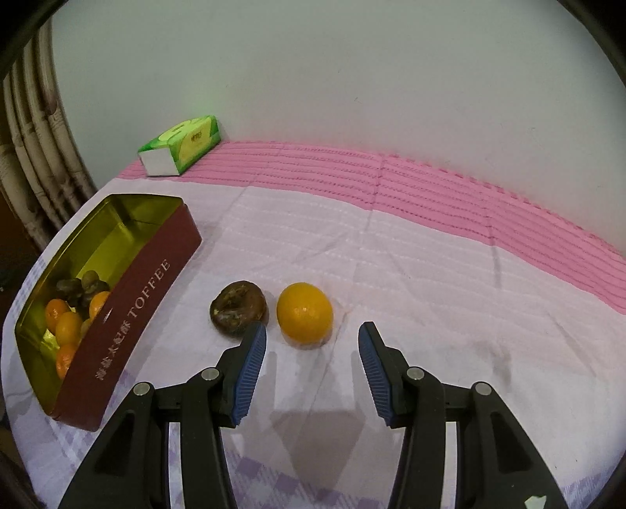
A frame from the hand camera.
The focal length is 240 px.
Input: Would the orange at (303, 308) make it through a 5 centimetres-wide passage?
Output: Yep.
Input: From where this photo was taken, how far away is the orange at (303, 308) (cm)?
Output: 14.3 centimetres.
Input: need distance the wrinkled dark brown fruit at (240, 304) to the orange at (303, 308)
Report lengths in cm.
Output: 4.6 centimetres.
